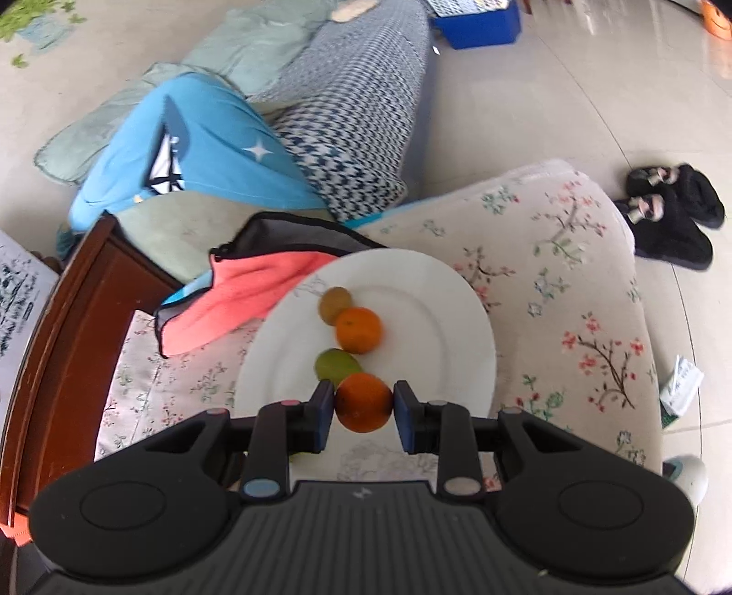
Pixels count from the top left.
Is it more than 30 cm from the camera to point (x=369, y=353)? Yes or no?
No

